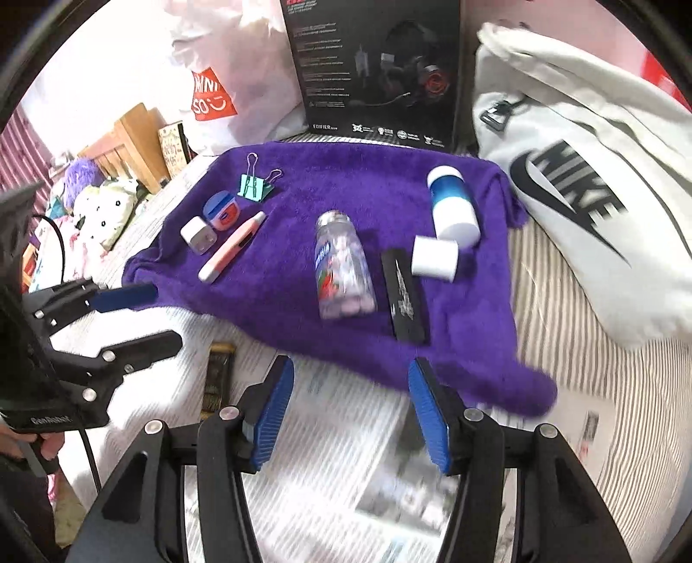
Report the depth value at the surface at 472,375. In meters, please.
Somewhere near 0.132 m.
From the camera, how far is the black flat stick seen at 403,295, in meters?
It's about 0.183 m away.
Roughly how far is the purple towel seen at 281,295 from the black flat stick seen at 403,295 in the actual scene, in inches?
I'd say 3.7 in.
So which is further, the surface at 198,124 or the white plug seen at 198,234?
The farther one is the surface at 198,124.
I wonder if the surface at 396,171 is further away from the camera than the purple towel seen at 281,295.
Yes
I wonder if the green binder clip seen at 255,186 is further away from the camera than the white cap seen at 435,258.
Yes
